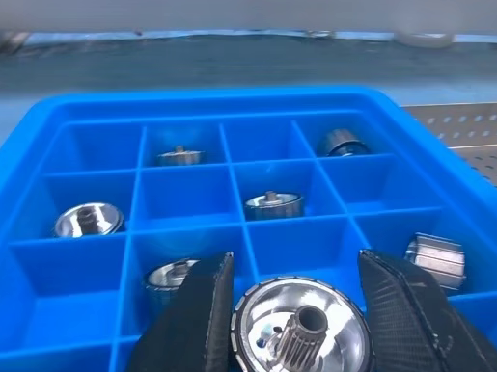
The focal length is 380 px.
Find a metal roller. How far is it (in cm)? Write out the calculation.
Location: (300, 337)
Endpoints: (233, 357), (373, 359)
Apparent size = sqrt((373 - 233)^2 + (359 - 357)^2) = 140 px
Real size: about 3.6 cm
Depth = focal length * real size / apparent size = 380 * 3.6 / 140 = 9.8 cm
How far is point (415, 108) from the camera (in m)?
0.298
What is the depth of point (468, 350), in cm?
6.7
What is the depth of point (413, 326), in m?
0.074
